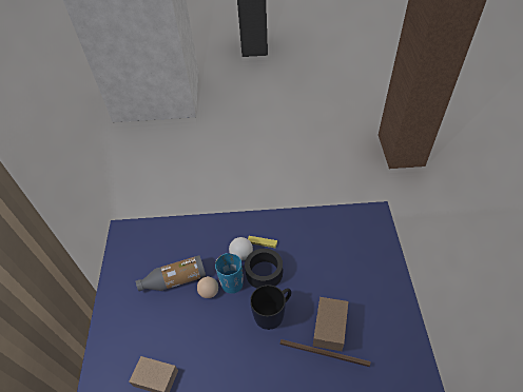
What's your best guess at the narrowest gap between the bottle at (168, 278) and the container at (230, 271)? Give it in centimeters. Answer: roughly 4 centimeters
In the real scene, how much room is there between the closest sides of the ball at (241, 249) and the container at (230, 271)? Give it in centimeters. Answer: roughly 3 centimeters
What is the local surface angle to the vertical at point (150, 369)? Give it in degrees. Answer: roughly 90 degrees
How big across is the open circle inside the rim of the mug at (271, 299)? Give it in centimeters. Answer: roughly 8 centimeters
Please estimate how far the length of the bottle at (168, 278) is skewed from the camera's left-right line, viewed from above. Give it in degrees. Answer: roughly 19 degrees
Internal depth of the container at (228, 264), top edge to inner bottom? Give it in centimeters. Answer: roughly 10 centimeters
